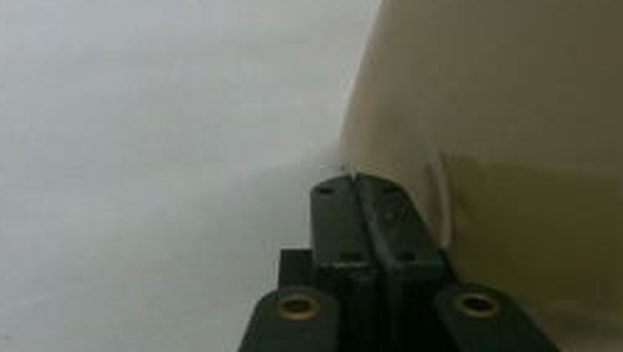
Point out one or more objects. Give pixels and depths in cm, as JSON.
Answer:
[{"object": "cup", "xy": [587, 72], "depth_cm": 6.7}]

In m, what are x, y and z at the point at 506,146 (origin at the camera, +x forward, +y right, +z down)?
(0.081, 0.030, -0.004)

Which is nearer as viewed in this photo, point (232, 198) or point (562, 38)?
point (562, 38)

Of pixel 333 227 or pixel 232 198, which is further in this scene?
pixel 232 198

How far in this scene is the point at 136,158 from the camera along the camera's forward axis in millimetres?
143

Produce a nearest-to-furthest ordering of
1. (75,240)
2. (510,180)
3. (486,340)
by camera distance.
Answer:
(486,340)
(510,180)
(75,240)

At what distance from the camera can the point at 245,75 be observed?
163 millimetres

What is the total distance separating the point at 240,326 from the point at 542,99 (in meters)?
0.085

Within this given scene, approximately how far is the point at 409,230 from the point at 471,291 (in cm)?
1.6

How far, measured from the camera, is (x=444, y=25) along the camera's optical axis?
8.3 cm

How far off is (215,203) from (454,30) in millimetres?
81

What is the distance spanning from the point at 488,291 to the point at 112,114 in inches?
4.55

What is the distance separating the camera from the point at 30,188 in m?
0.135

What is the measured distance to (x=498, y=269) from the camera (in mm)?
94

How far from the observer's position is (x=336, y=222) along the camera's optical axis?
90 millimetres

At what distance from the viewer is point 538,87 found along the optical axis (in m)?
0.073

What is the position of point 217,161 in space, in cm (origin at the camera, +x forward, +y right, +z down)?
(14.7, -2.6, -0.4)

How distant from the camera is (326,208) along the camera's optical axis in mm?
96
